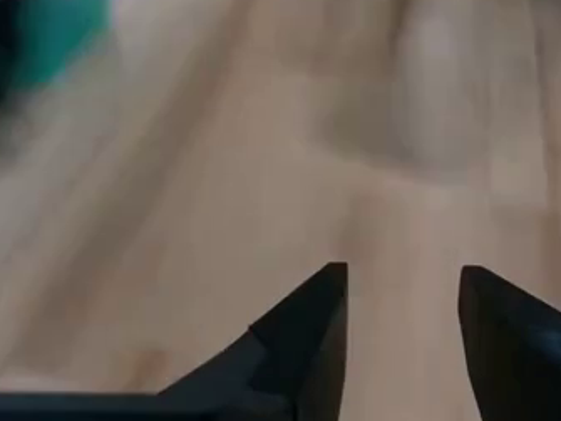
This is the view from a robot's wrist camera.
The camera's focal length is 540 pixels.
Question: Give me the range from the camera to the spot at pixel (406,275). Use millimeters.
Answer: 310 mm

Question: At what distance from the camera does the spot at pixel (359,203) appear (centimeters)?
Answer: 34.3 cm

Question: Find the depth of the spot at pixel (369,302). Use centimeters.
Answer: 29.7 cm

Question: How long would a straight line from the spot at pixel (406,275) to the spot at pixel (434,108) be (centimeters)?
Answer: 16.6 cm

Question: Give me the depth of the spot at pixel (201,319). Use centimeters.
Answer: 28.4 cm

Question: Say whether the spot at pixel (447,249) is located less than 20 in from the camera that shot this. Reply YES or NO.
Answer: YES

